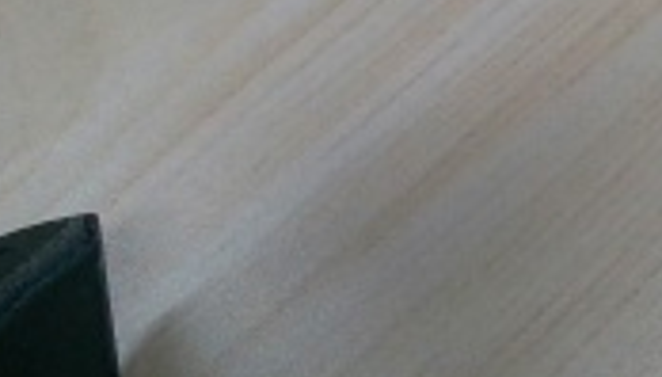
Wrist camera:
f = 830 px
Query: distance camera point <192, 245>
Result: About 11.7cm.
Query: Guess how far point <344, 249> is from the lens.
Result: 11.4cm.
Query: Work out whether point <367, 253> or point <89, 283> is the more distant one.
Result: Point <367, 253> is further away.
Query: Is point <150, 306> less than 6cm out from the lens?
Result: No
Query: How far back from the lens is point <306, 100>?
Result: Its depth is about 12.5cm.
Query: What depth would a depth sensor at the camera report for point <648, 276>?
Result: Roughly 10.7cm.
